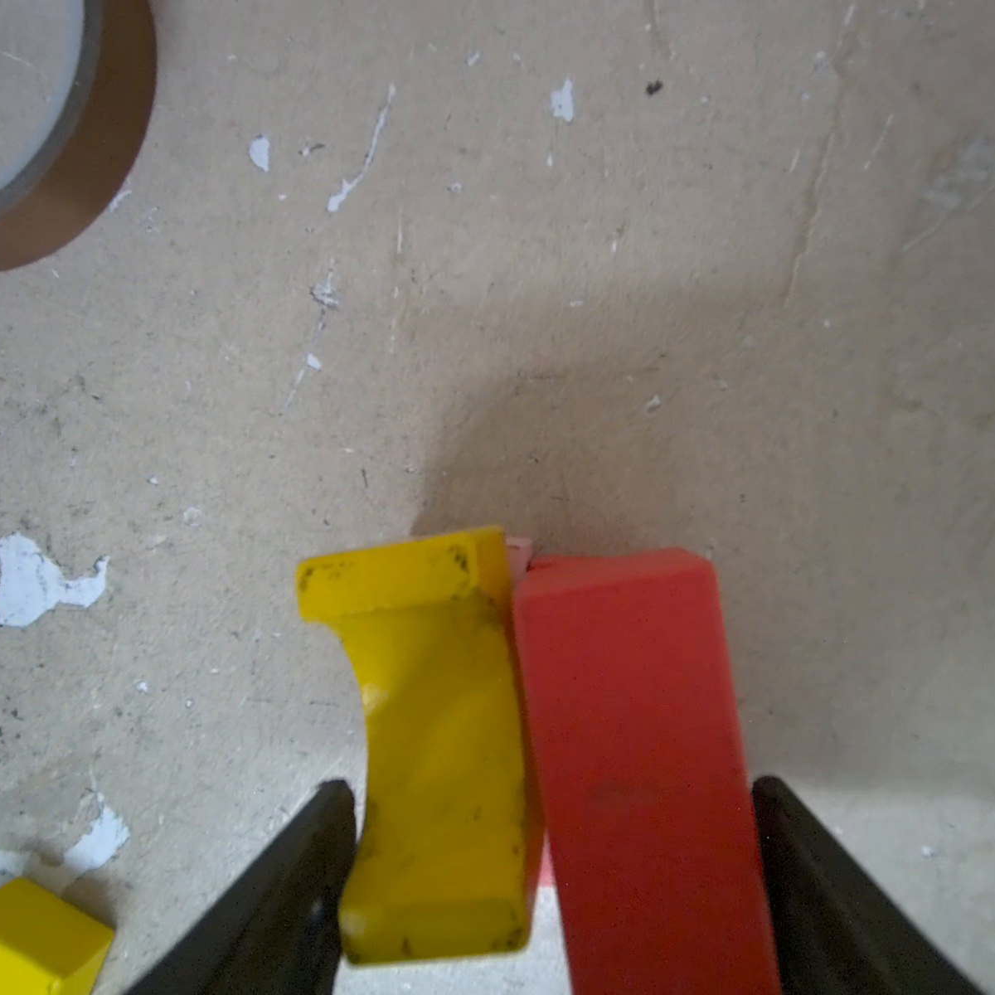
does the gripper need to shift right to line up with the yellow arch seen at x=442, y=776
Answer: Nope.
